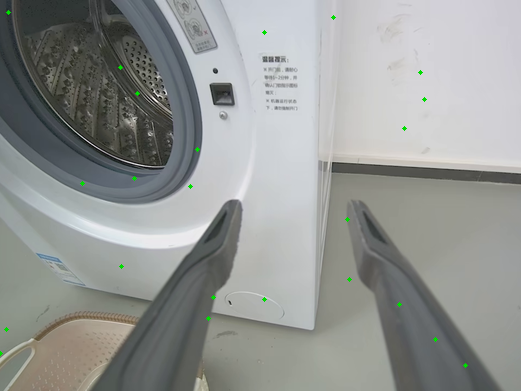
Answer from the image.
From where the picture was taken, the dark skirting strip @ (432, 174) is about 33.2 in away.
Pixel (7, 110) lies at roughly 16.0 in from the camera.
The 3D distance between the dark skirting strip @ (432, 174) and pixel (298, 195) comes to 30.0 in.
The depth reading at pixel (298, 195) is 12.1 in.
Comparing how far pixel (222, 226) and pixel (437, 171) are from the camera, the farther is pixel (437, 171).
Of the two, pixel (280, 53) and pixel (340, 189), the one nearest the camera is pixel (280, 53).
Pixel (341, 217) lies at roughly 30.8 in from the camera.
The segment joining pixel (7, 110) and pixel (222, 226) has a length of 19.1 in.
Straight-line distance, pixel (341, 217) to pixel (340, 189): 5.3 in.
